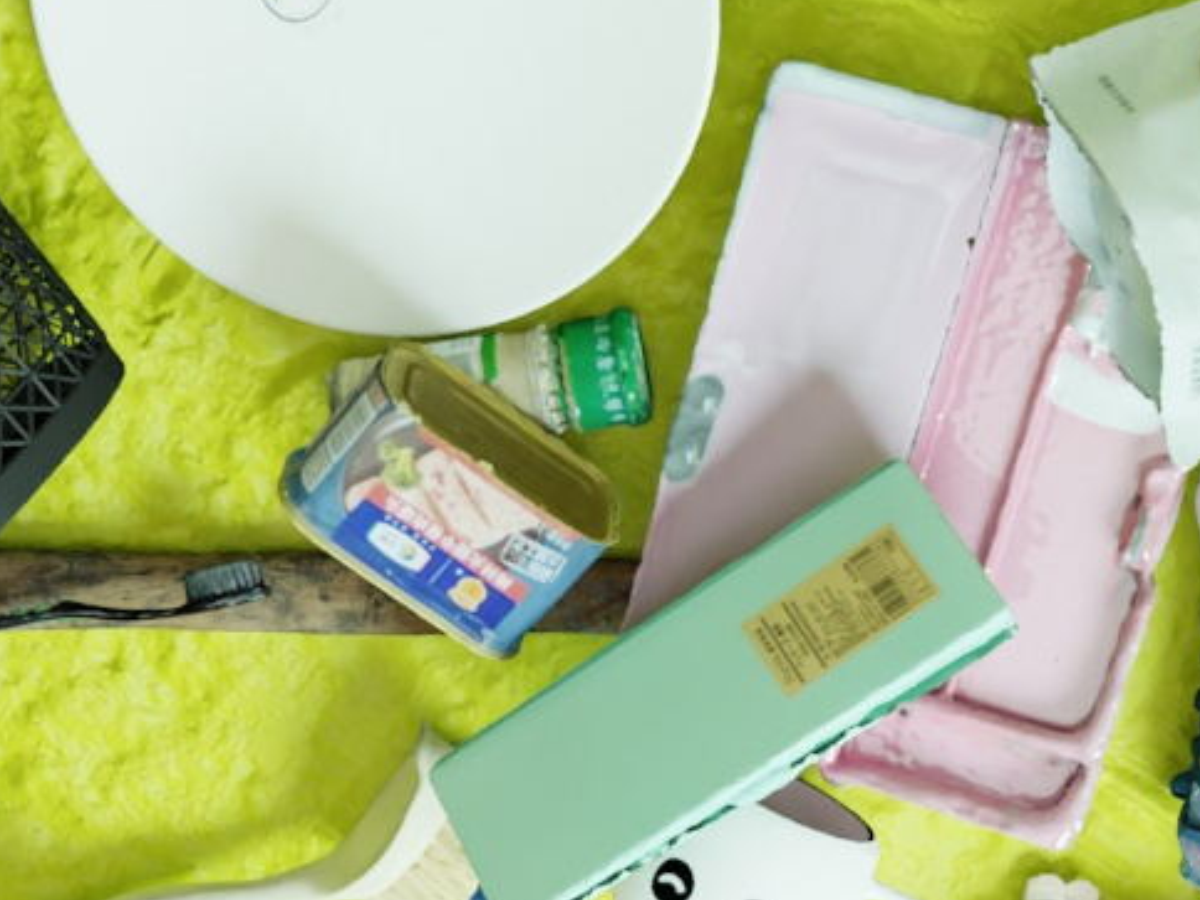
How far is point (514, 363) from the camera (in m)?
0.758
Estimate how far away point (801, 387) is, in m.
0.731
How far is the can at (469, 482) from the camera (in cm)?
74.6
